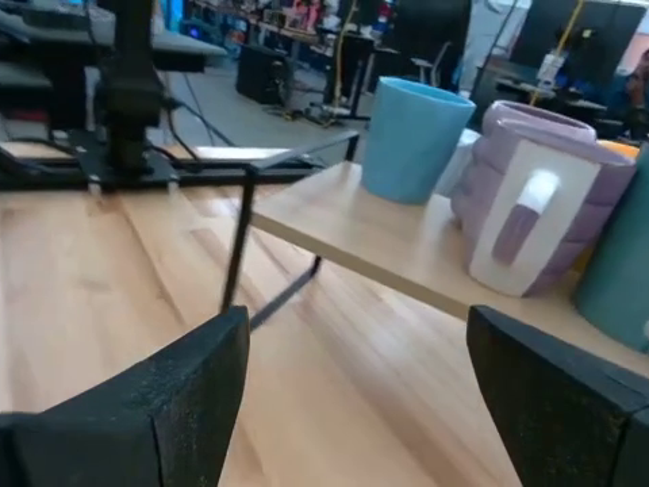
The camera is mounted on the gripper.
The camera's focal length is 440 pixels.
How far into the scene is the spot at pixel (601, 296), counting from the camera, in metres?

Its depth is about 0.28m.

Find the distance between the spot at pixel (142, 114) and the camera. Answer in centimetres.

It's about 59cm away.

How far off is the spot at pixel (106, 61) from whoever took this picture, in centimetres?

Maybe 55cm.

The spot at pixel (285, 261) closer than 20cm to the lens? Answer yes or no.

no

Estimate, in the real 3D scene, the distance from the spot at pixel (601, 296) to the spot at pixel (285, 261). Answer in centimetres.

Approximately 36cm.

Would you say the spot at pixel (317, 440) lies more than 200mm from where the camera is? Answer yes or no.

yes

